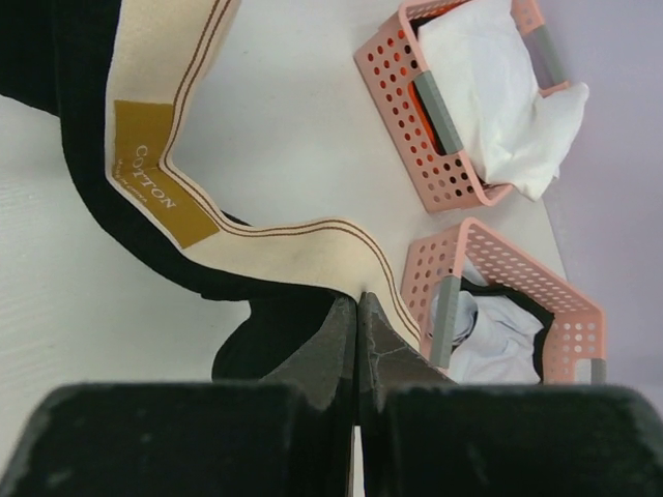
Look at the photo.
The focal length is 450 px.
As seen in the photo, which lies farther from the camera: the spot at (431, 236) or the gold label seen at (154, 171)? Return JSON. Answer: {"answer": "spot at (431, 236)"}
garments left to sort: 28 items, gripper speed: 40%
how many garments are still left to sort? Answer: There are 28 items left to sort.
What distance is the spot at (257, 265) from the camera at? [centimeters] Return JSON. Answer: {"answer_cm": 14.8}
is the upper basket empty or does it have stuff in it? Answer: It has stuff in it, including a white cloth that hangs over the side.
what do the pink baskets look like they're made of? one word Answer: Plastic
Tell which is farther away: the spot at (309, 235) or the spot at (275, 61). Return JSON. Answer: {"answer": "spot at (275, 61)"}
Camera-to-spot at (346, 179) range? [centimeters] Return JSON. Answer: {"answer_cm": 43.6}
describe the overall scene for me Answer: A dark gripper is over a pale surface, at the edge of a cream and black piece of fabric with a gold label. Two pink perforated baskets with grey handles sit on the right, both holding white cloth-like items. One of them also has something black in it.
